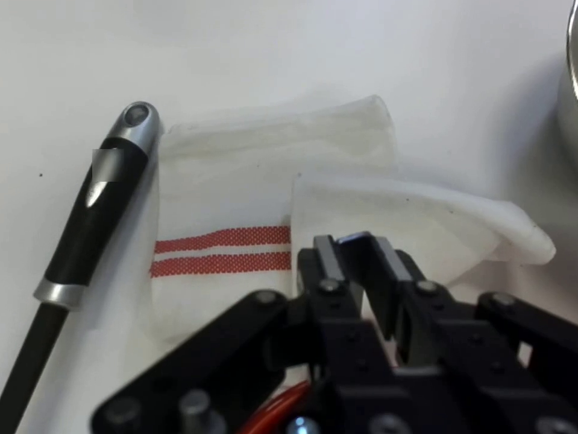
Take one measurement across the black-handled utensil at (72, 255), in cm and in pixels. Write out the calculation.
Actual size: about 17.5 cm
Edge pixels: (0, 395), (151, 105)
Size in pixels = sqrt((151 - 0)^2 + (395 - 105)^2) = 327 px
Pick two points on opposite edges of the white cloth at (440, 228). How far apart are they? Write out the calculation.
Actual size: about 13.3 cm
Edge pixels: (291, 216), (550, 238)
Size in pixels = sqrt((550 - 291)^2 + (238 - 216)^2) = 260 px
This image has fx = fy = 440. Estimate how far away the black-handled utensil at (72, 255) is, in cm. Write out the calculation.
Depth = focal length * actual size / size in pixels = 440 * 17.5 / 327 = 23.5 cm
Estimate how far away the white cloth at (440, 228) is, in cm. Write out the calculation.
Depth = focal length * actual size / size in pixels = 440 * 13.3 / 260 = 22.5 cm
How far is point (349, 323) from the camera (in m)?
0.104
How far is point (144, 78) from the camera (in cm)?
29.1
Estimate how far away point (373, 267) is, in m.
0.156
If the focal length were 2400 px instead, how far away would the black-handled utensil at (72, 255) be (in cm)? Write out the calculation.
Depth = focal length * actual size / size in pixels = 2400 * 17.5 / 327 = 128.4 cm
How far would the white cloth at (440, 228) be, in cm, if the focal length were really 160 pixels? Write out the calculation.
Depth = focal length * actual size / size in pixels = 160 * 13.3 / 260 = 8.2 cm
